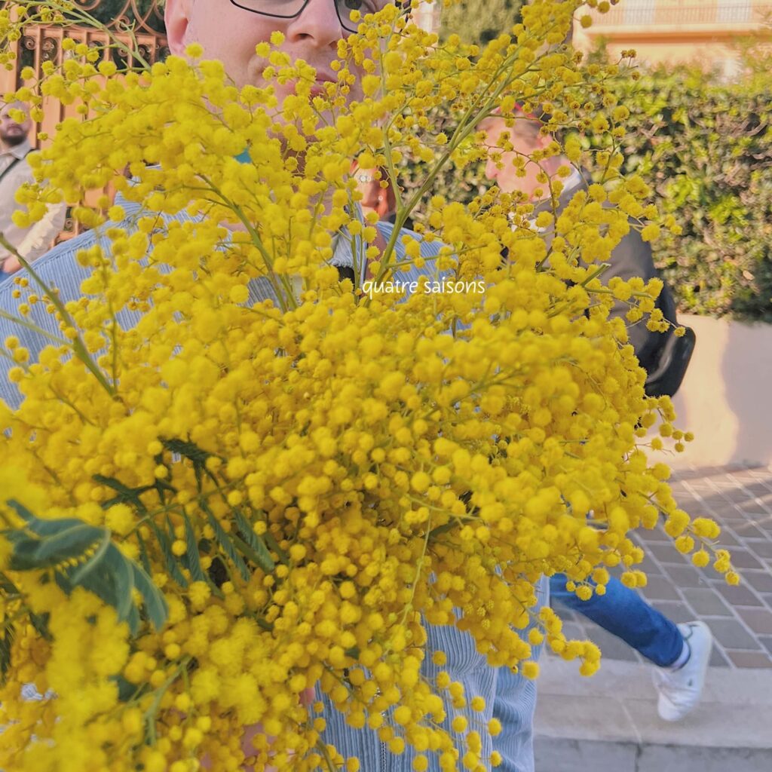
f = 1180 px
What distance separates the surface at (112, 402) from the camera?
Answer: 147.8 cm.
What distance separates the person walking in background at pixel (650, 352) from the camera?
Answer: 311.6 cm.
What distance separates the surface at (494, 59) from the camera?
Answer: 157.7 cm.
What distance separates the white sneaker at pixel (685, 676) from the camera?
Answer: 307.6 cm.
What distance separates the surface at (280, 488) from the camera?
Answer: 146.0 cm.
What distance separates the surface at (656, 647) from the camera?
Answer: 309.6 cm.
